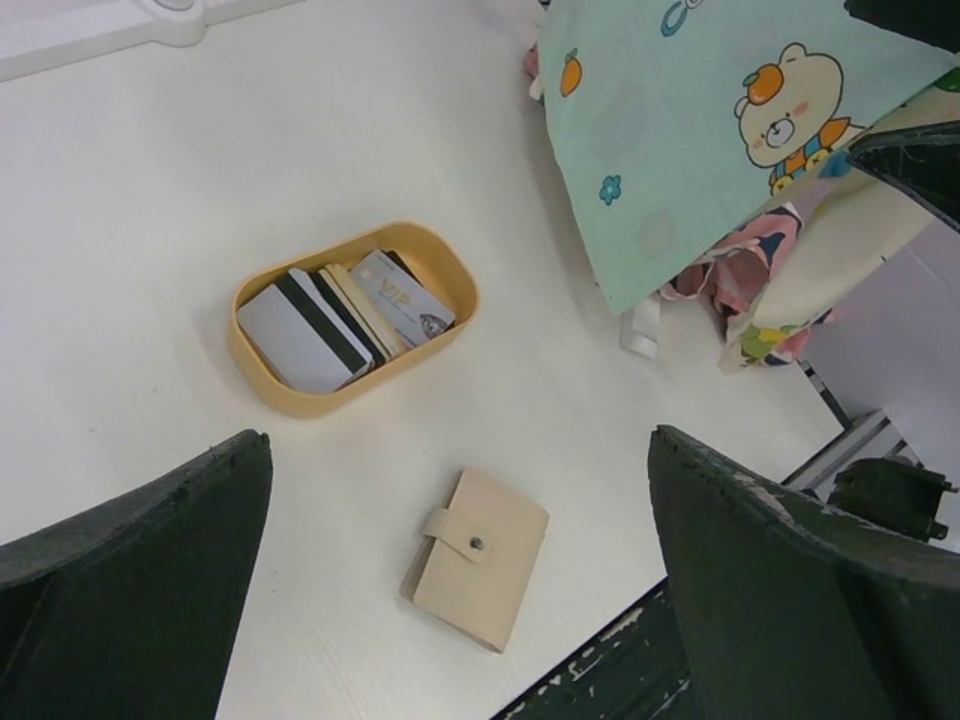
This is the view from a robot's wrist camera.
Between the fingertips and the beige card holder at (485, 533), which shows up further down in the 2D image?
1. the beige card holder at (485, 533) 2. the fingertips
1
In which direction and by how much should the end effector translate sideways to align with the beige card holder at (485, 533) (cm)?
Right: 1.6 cm.
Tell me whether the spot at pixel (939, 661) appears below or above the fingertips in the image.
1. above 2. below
2
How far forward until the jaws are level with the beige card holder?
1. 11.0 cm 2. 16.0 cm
1
